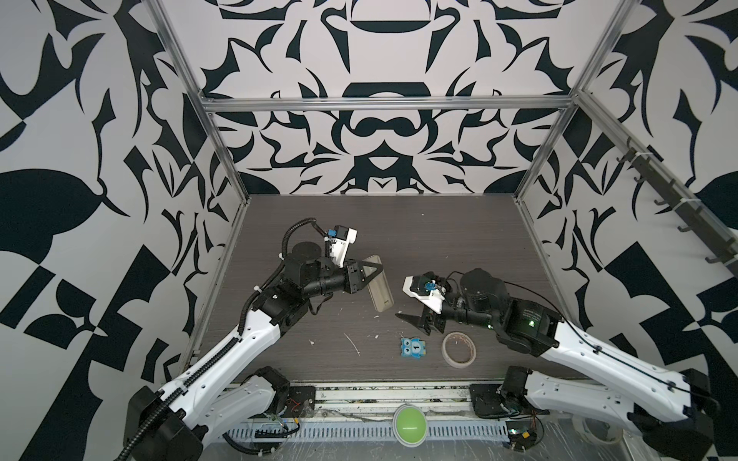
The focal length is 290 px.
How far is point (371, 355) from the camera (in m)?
0.834
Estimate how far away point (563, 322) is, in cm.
48.4
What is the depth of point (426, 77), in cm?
89.6
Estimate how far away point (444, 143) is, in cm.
109.3
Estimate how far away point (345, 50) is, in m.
0.835
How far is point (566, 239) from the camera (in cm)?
99.7
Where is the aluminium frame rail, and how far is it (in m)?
(196, 102), 0.923 m
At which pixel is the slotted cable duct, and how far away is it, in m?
(468, 429), 0.720 m
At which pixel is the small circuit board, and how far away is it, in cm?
(522, 434), 71.6 cm
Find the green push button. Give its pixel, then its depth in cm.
(410, 421), 70.8 cm
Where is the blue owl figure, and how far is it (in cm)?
(415, 347), 82.8 cm
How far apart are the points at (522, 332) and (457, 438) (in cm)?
41.6
